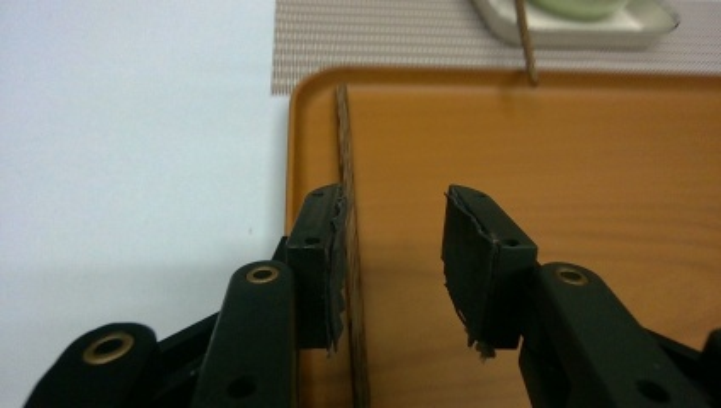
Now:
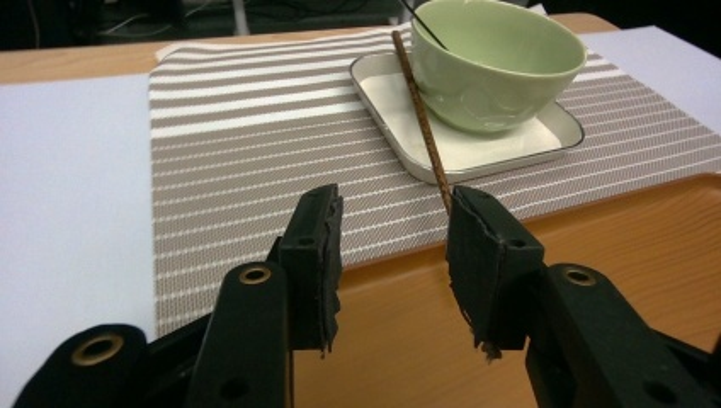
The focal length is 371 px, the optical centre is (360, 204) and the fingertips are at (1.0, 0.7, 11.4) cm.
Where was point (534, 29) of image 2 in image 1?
out of view
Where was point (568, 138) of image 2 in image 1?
[660, 27]
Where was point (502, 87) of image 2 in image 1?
out of view
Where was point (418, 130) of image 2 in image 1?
[509, 5]
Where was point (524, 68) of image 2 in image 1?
out of view
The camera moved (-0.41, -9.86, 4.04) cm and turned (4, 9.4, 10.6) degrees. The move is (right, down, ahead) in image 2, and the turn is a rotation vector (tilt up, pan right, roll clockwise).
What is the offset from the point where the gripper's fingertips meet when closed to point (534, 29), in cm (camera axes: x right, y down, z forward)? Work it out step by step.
Same point in image 1: out of view, so can't triangulate
Depth by eye ~ 28.9 cm
Right of the camera ~ 13.7 cm
Down from the camera ~ -13.8 cm
From the fingertips = (right, down, depth) - fingertips = (13.7, -13.8, 28.9) - (1.0, 0.7, 11.4) = (12.7, -14.5, 17.5) cm
Between the fingers? no
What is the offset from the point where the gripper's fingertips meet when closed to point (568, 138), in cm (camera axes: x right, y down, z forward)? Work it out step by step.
Same point in image 1: (660, 27)
Lens distortion: small
Without the rotation = (660, 27) rotated by (-4, -9.4, -10.6) degrees = (534, 33)
Shift in y = 33 - 138 = -105 px
Pixels from centre = 33 - 204 = -171 px
Depth = (focal length * move down - pixels from centre * move ahead) / shift = (371 * (-9.86) - (-171) * 4.04) / (-105) = (-3658.06 - (-690.84)) / (-105) = -2967.22 / (-105) = 28.3 cm
Right of the camera = (x - centre x) * depth / focal length = (568 - 360) * 28.3 / 371 = 15.9 cm
Down from the camera = (y - centre y) * depth / focal length = (138 - 204) * 28.3 / 371 = -5.0 cm
From the fingertips = (right, down, depth) - fingertips = (15.9, -5.0, 28.3) - (1.0, 0.7, 11.4) = (14.9, -5.7, 16.9) cm
Between the fingers? no
